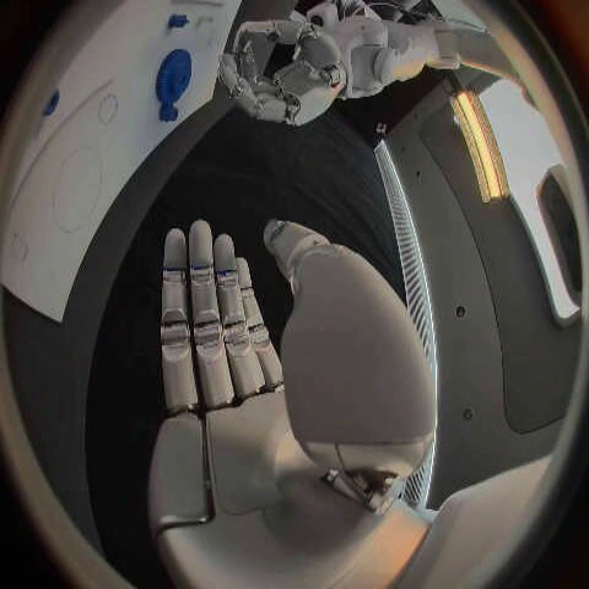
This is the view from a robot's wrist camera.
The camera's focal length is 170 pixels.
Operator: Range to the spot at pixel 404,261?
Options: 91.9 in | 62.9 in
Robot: 62.9 in
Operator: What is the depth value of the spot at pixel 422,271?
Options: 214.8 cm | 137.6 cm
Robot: 137.6 cm
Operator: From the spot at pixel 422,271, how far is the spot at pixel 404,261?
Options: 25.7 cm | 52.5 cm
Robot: 25.7 cm
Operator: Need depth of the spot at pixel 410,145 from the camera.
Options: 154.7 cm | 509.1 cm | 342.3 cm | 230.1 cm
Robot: 154.7 cm
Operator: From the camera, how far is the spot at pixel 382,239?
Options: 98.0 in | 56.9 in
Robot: 56.9 in
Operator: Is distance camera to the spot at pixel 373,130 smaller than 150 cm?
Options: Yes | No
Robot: No
